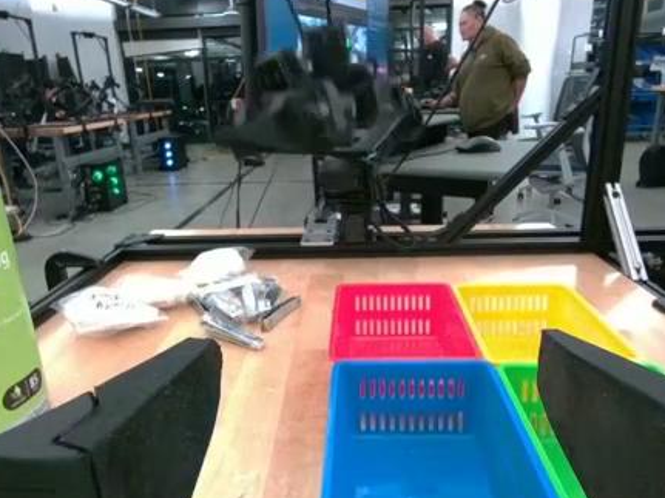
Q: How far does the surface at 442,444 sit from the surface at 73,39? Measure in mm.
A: 5131 mm
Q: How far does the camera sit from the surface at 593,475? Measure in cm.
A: 8.6 cm
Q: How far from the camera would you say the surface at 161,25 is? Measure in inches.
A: 192.8 in
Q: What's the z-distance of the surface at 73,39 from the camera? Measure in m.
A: 4.442 m
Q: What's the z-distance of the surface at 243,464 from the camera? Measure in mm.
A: 364 mm
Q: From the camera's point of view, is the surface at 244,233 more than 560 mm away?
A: Yes
